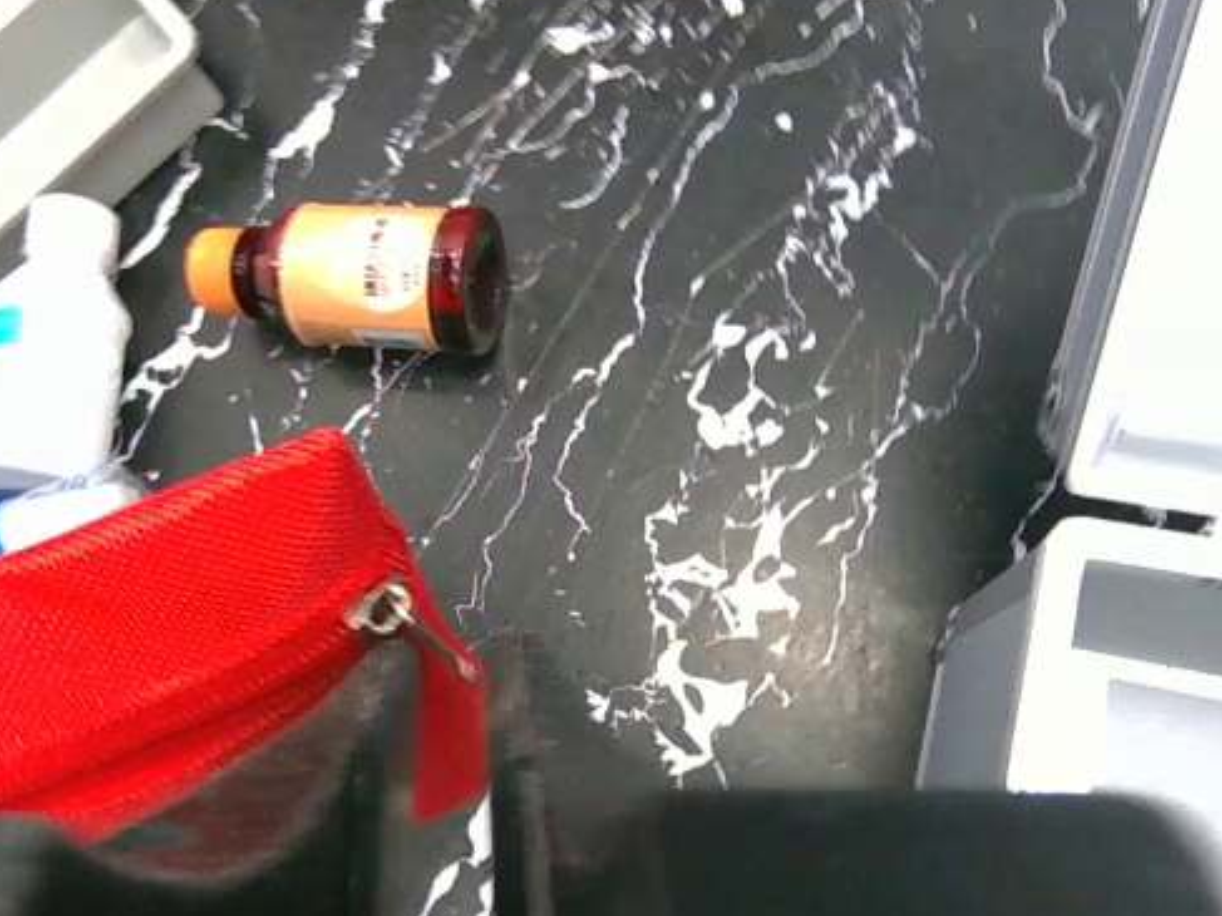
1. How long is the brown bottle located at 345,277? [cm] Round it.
~10 cm
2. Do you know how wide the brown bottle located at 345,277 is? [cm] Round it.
~4 cm
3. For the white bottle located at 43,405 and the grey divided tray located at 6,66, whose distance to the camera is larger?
the grey divided tray
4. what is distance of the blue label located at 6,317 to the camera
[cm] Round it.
~32 cm
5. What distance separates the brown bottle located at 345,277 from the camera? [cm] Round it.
~29 cm
